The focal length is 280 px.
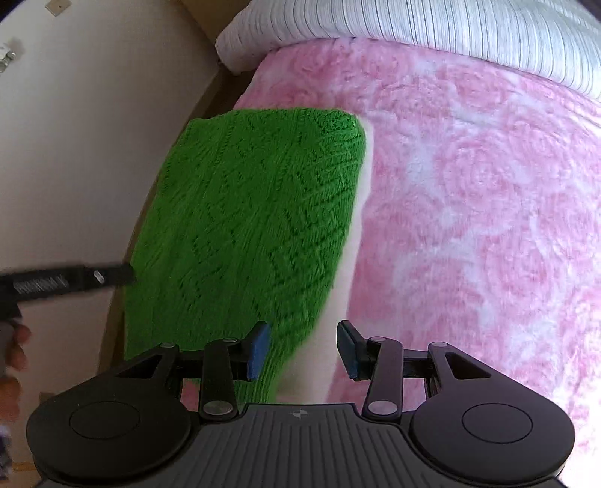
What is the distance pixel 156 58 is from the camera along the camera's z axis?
3.235ft

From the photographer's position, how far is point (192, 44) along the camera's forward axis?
115.2 centimetres

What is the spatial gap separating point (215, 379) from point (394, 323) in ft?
0.701

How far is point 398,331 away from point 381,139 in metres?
0.226

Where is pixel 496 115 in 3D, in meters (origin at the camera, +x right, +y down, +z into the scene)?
(0.275, -0.205, 0.280)

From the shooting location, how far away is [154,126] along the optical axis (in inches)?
45.35

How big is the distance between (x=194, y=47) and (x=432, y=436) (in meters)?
1.825

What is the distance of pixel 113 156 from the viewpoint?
0.985 metres

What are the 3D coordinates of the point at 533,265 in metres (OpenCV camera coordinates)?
(0.254, 0.005, 0.226)

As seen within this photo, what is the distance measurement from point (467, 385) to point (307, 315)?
15.8 centimetres

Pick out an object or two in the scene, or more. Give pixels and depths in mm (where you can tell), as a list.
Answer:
- cream wall (75, 150): 787 mm
- pink blanket (488, 225): 254 mm
- white cloth (339, 286)
- white striped duvet (450, 33)

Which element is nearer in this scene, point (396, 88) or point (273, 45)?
point (396, 88)

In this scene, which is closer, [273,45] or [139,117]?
[273,45]

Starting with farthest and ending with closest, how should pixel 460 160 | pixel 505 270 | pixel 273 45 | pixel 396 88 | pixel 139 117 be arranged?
1. pixel 139 117
2. pixel 273 45
3. pixel 396 88
4. pixel 460 160
5. pixel 505 270

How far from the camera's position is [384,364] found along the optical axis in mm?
79

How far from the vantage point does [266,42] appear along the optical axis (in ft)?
1.364

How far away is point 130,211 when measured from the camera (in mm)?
1145

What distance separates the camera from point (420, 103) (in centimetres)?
31.3
